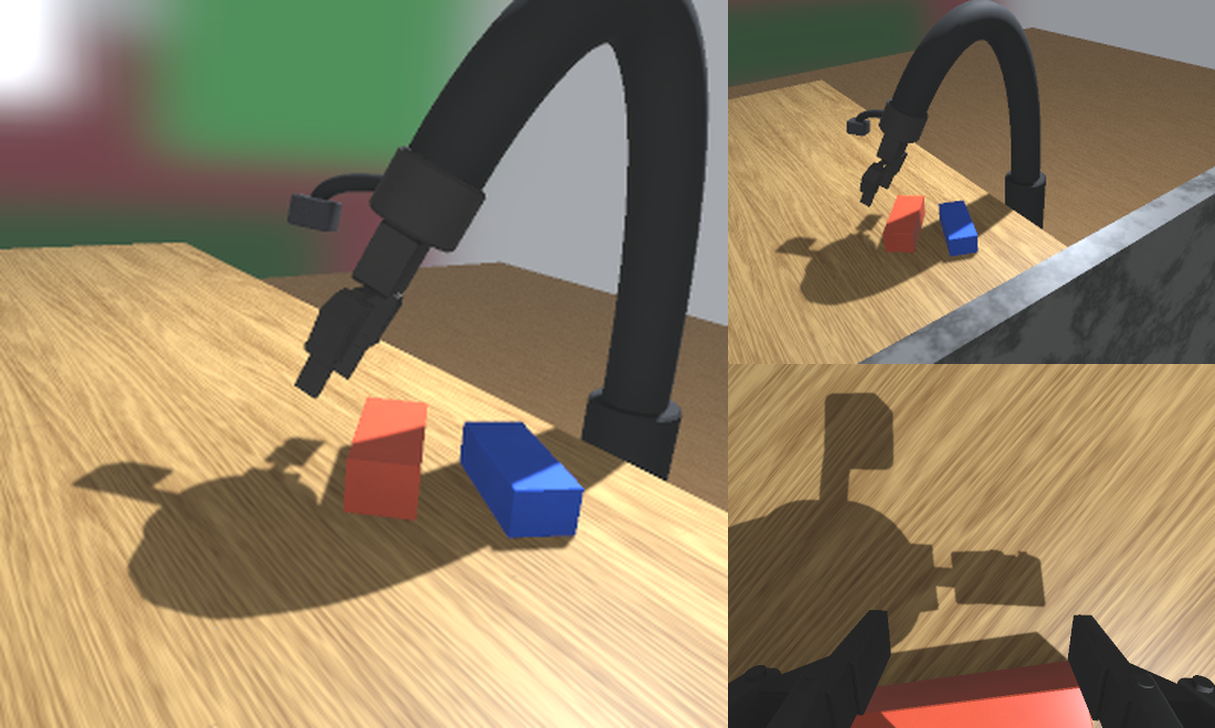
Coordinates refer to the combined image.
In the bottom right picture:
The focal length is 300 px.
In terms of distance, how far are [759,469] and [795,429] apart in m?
0.039

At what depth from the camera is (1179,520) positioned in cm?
17.0

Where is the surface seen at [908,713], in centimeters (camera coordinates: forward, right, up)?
(14.0, -3.0, -7.9)

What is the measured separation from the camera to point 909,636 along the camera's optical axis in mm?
188

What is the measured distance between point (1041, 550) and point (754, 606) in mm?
197

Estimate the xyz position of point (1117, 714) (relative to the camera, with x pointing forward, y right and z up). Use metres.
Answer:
(0.077, 0.039, -0.045)

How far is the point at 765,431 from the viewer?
0.222 m

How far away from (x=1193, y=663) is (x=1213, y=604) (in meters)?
0.035

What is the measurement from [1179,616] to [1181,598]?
10mm

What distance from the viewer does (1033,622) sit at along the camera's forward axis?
17.7cm

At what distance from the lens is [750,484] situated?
219 mm

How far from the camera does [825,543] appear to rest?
20.4 centimetres

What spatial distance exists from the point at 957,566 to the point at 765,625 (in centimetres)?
13.7

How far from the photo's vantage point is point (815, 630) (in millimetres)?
198

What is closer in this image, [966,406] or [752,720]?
[752,720]

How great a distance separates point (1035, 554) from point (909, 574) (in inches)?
3.20

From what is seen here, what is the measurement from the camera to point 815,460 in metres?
0.213

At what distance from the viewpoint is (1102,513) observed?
0.583ft

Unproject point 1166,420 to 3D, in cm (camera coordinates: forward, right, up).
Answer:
(17.8, 11.9, 7.6)
